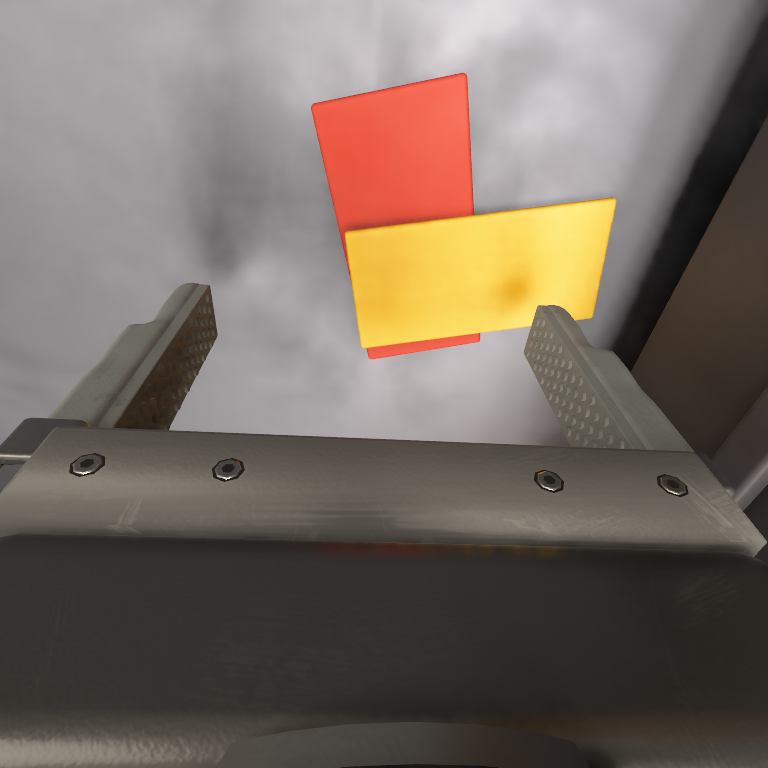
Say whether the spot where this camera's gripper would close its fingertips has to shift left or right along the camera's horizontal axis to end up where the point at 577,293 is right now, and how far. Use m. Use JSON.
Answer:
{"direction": "right", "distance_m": 0.082}

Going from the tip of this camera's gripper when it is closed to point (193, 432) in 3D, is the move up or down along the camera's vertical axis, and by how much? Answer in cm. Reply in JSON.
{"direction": "down", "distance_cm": 3.1}

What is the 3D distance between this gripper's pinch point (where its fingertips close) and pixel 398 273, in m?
0.025

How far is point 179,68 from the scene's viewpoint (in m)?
0.141

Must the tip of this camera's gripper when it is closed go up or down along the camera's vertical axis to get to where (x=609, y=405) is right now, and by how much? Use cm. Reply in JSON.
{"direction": "down", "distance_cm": 2.8}

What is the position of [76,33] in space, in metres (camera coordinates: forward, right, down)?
(0.135, -0.090, -0.102)

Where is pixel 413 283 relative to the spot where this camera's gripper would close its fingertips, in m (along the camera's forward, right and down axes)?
(0.017, 0.014, -0.017)

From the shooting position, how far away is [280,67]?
14.2cm

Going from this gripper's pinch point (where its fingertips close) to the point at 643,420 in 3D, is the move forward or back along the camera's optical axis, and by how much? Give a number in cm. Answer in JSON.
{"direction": "back", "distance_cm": 5.3}

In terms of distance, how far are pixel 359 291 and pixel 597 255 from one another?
0.307 feet

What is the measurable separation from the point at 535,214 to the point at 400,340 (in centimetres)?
7.0

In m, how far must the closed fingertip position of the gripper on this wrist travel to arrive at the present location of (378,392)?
0.064

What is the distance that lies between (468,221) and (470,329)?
45mm

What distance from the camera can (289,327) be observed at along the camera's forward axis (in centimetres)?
19.7

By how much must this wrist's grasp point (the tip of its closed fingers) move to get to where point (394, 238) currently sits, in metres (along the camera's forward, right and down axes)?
(0.005, 0.007, -0.030)

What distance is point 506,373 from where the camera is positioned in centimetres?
21.7

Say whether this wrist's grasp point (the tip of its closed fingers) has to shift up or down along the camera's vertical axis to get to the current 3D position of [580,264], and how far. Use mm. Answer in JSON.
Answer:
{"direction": "up", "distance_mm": 24}

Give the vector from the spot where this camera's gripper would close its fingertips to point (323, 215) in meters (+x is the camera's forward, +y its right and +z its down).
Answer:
(0.007, -0.019, -0.039)

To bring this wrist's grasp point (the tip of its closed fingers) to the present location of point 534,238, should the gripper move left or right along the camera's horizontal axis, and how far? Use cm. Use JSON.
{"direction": "right", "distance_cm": 5.9}

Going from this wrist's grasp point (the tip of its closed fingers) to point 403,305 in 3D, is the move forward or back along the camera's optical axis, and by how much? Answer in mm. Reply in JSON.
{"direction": "forward", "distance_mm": 22}
